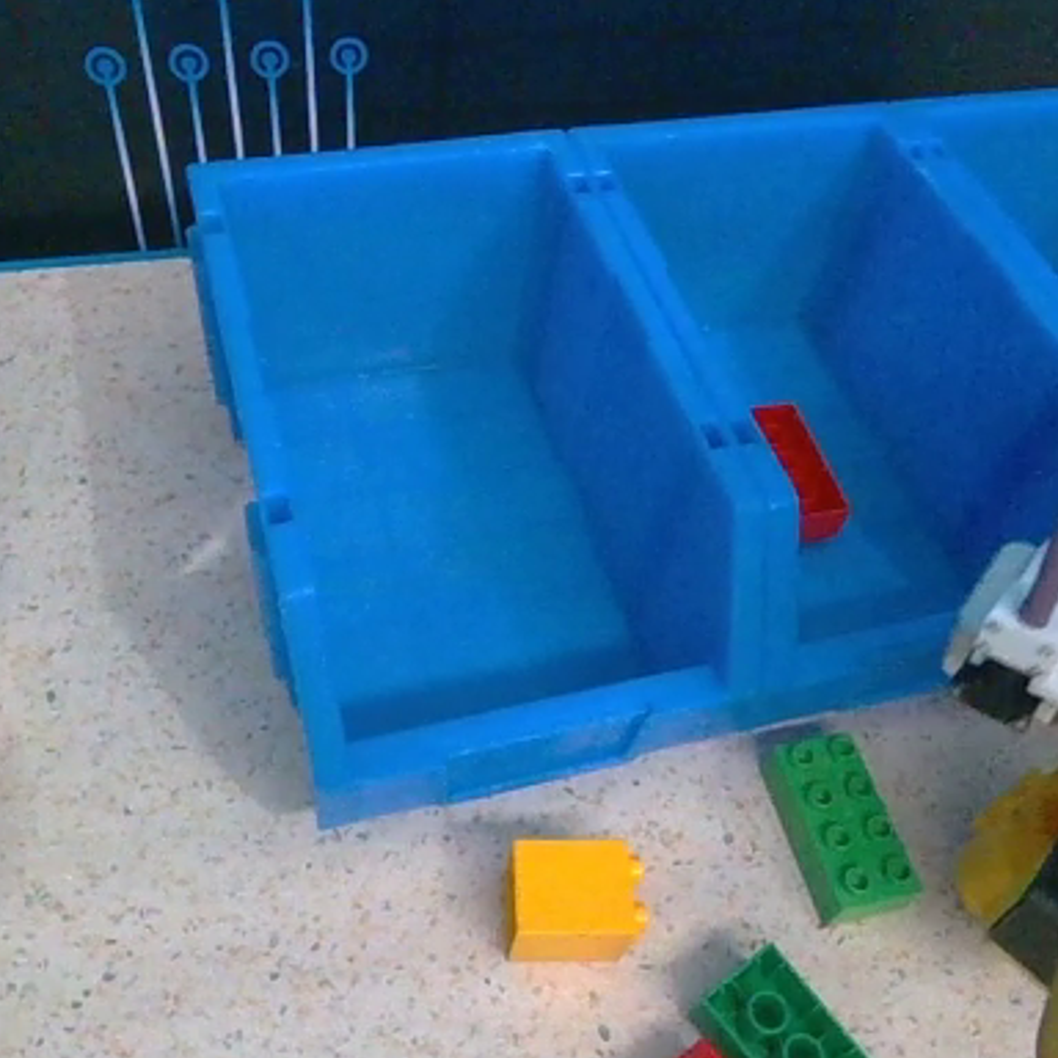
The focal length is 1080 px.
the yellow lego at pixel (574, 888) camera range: 34.7 cm
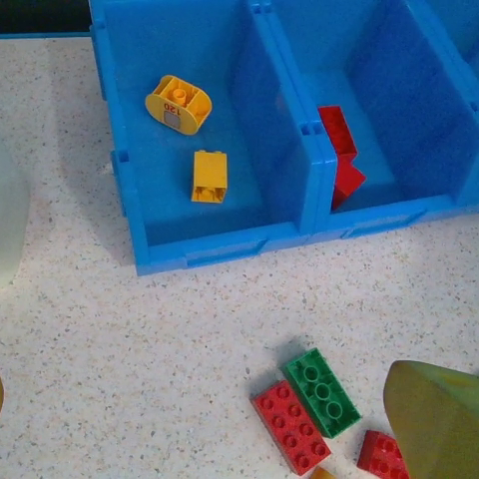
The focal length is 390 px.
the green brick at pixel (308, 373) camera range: 33.0 cm
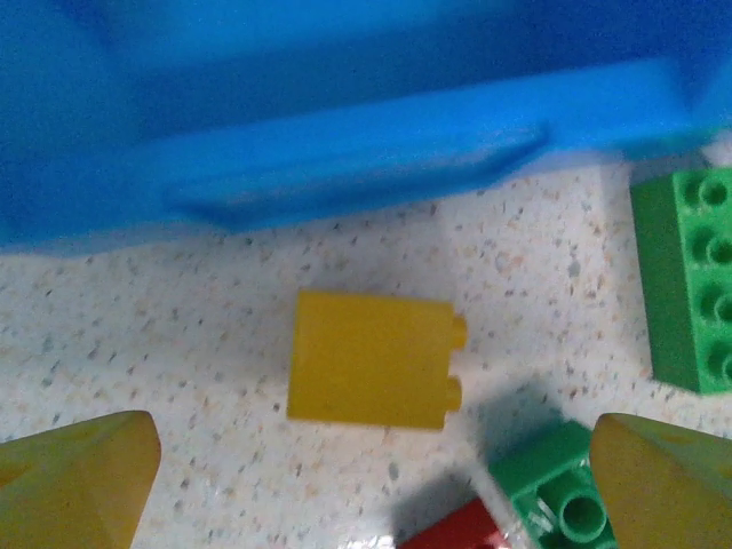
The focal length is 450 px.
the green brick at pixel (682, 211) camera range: 12.3 cm
